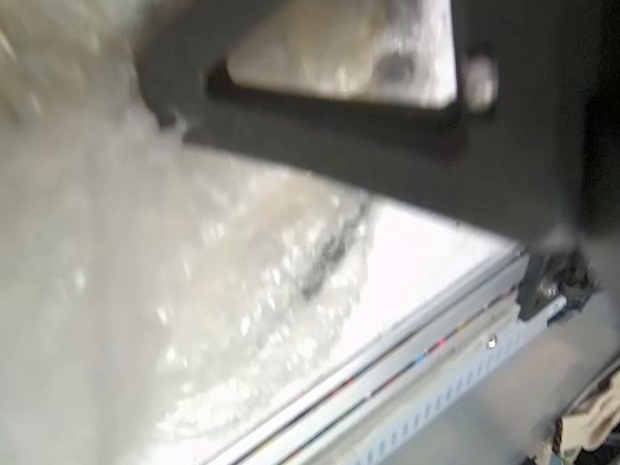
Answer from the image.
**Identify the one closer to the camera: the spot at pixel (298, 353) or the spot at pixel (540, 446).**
The spot at pixel (298, 353) is nearer the lens.

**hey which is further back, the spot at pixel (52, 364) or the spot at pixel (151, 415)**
The spot at pixel (151, 415) sits farther back.

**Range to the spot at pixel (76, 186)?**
10.7 cm.

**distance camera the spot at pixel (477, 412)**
38.4 cm.

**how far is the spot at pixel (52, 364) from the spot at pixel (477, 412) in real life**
Around 35.4 cm, point to point.

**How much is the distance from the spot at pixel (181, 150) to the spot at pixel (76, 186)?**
2.7 cm or so.

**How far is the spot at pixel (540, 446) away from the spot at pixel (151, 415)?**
Somewhere around 63.4 cm.

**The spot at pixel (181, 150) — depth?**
Looks like 12.0 cm.

